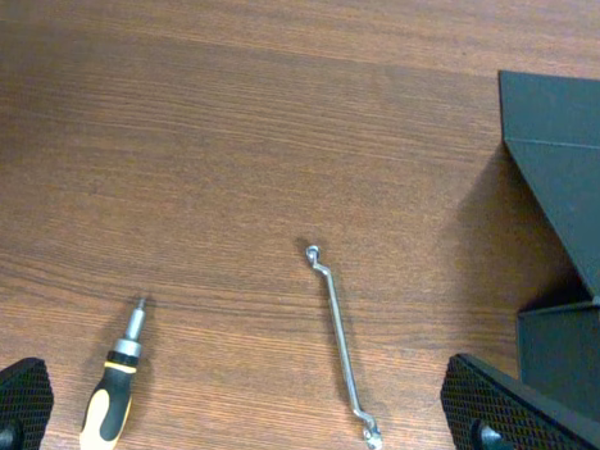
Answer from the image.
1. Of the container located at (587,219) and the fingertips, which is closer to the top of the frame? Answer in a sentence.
The container located at (587,219) is nearer the top of the frame than the fingertips.
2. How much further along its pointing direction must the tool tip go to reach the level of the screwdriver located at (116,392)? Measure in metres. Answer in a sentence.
To be level with the screwdriver located at (116,392), the gripper must still advance 0.150m.
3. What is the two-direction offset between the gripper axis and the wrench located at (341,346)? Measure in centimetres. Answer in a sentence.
The sideways and vertical offset from the gripper's axis to the wrench located at (341,346) is 7.5cm to the right and 15.9cm down.
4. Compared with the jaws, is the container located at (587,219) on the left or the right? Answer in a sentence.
To center on the container located at (587,219), the arm must translate right.
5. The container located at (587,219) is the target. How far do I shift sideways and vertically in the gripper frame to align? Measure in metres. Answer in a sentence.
To center the container located at (587,219) on the tool axis, the gripper moves 0.269m to the right and 0.063m down.
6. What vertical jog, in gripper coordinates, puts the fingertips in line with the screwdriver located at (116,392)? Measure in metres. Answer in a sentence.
For the arm to point straight at the screwdriver located at (116,392), its up/down shift in the gripper frame is 0.168m down.
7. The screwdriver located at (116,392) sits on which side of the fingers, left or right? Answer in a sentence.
To line up with the screwdriver located at (116,392), the gripper must shift left.
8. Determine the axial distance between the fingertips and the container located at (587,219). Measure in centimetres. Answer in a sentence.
To be level with the container located at (587,219), the gripper must still advance 22.9cm.
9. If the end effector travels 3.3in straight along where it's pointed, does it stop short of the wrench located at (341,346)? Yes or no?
yes
